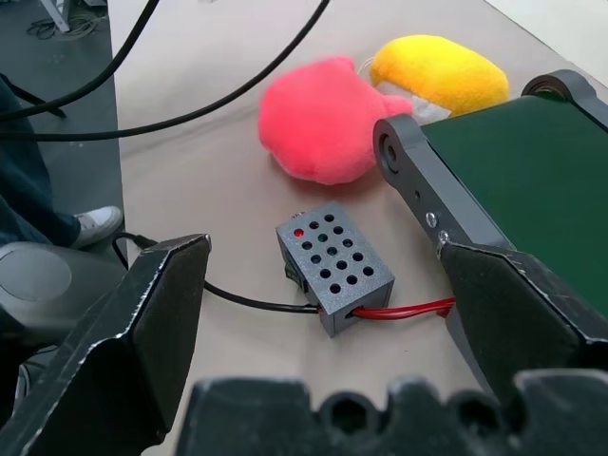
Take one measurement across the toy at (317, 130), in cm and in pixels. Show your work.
True size ≈ 7.8 cm
Edges: (288, 172), (357, 75)
Apparent size = √((357 − 288)² + (172 − 75)²) = 119 px
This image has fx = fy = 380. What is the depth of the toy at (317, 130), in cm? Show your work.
Distance from the camera = focal length × true size / apparent size = 380 × 7.8 / 119 = 24.9 cm
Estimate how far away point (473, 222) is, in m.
0.15
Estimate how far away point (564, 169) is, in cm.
17.0
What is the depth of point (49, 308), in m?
0.31
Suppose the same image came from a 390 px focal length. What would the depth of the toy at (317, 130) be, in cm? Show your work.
Distance from the camera = focal length × true size / apparent size = 390 × 7.8 / 119 = 25.6 cm
